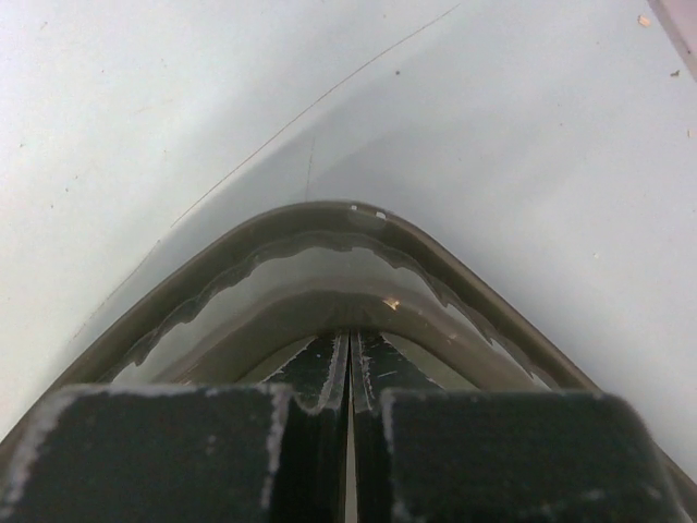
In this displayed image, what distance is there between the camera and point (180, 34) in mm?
207

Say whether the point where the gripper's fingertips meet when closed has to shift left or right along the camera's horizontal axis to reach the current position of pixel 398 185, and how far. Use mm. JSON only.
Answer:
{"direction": "right", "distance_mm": 25}

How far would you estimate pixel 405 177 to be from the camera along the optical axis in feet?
0.74

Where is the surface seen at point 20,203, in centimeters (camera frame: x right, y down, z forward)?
(-16.0, -2.9, 20.2)

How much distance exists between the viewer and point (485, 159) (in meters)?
0.23

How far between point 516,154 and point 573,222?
0.167 feet

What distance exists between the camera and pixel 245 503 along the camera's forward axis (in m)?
0.03

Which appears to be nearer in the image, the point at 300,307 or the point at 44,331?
the point at 300,307

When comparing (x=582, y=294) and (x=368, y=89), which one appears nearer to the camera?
(x=368, y=89)

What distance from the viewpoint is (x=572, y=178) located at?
0.24 meters

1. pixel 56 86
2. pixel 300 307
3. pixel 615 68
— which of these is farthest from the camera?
pixel 615 68

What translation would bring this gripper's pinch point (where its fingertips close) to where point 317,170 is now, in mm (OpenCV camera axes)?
(-17, -65, 69)

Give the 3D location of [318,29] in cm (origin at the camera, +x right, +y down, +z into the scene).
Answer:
(-1.8, -11.9, 21.5)

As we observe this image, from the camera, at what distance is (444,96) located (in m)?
0.23

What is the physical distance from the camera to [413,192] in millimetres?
225

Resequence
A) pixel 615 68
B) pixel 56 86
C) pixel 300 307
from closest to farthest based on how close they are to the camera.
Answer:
1. pixel 300 307
2. pixel 56 86
3. pixel 615 68

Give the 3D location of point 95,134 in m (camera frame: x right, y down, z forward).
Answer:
(-0.126, -0.063, 0.205)

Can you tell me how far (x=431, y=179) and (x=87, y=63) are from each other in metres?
0.18

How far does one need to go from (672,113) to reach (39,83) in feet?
1.11

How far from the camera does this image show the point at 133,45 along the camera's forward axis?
0.20 metres

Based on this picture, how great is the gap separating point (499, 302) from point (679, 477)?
0.15 m

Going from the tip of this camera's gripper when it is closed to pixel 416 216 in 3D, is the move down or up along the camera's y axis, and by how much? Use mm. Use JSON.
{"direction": "up", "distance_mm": 42}

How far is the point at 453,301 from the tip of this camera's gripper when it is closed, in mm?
88

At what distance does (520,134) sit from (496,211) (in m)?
0.04

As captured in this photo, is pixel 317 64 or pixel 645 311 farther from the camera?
pixel 645 311

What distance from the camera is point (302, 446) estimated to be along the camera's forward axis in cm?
4.4
